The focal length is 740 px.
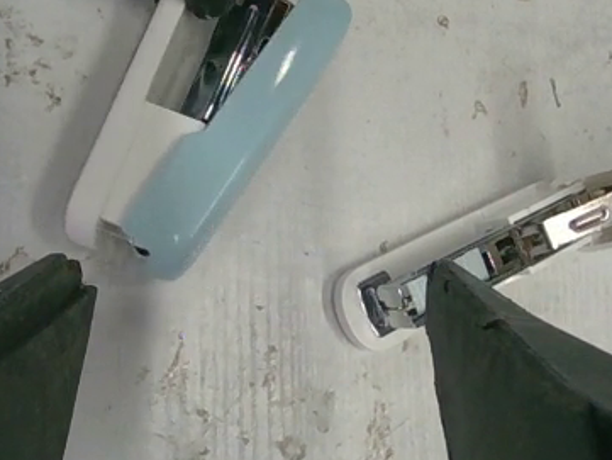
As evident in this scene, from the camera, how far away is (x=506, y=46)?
0.300 m

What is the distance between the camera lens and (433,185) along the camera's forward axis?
27.9 centimetres

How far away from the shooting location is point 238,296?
244 millimetres

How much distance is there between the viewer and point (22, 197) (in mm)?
220

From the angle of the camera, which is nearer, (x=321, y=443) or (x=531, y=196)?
(x=321, y=443)

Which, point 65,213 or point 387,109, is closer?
point 65,213

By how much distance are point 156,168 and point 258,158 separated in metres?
0.030

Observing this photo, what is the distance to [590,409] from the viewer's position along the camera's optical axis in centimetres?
7.7

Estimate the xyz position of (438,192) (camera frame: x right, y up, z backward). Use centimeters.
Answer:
(5.0, 1.4, -27.9)

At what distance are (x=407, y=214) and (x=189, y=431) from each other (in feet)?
0.357

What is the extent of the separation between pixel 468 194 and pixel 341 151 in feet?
0.182

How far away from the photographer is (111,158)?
204mm

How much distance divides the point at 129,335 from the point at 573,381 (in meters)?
0.167

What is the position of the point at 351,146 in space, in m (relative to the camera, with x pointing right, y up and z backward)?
(0.016, 0.030, -0.267)

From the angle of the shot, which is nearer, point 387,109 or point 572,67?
point 387,109

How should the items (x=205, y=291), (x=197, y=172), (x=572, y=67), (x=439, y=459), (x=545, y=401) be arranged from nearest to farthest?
(x=545, y=401) < (x=197, y=172) < (x=205, y=291) < (x=439, y=459) < (x=572, y=67)

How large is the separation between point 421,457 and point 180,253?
0.396 ft

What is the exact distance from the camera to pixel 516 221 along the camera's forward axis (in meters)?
0.258

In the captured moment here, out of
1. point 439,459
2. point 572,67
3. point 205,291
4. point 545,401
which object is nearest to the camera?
point 545,401

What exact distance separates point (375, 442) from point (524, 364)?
0.576 ft

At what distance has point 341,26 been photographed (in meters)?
0.225

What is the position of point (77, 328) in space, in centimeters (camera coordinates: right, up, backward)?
(-4.4, -1.9, -14.0)

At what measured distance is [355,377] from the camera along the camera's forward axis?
0.844 ft
